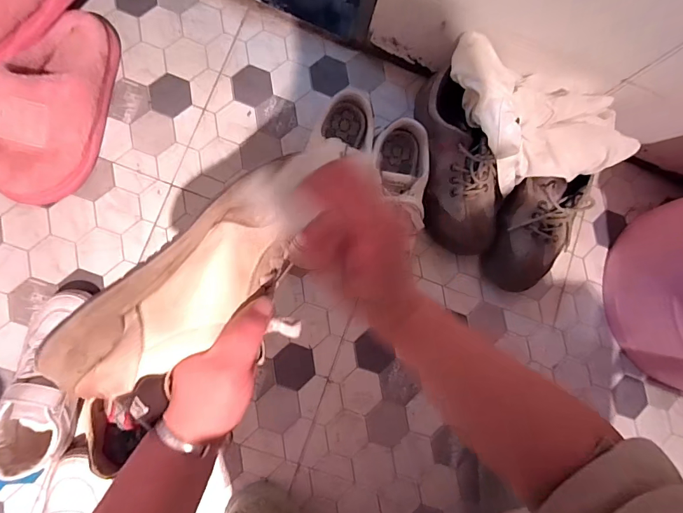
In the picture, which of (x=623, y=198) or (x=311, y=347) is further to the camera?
(x=623, y=198)

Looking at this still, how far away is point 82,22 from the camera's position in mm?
517

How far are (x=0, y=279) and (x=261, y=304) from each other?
1.533 ft

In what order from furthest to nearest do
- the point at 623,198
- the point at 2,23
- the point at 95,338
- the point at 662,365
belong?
the point at 623,198 > the point at 662,365 > the point at 2,23 > the point at 95,338

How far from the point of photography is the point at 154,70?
554 millimetres

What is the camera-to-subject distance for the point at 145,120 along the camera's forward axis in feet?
1.80

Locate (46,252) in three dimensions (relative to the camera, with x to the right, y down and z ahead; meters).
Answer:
(-0.395, -0.006, 0.517)

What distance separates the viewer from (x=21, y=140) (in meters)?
0.48

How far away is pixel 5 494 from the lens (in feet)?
1.58

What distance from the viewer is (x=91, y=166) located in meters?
0.53

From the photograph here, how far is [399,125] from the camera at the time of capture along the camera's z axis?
0.51m

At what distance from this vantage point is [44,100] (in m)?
0.46

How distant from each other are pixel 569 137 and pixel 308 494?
0.58m

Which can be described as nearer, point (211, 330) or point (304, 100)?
point (211, 330)

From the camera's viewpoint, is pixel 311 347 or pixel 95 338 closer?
pixel 95 338

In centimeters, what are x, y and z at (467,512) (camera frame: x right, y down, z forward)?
(17.7, 35.9, 54.3)

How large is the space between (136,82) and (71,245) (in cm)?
24.4

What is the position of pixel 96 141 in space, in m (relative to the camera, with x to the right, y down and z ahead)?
(-0.334, -0.157, 0.528)

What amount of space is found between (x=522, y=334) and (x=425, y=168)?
0.30 m

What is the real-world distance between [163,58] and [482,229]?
0.51m

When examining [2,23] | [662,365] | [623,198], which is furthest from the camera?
[623,198]

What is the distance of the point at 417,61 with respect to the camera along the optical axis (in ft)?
1.92

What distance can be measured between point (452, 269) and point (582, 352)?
242mm
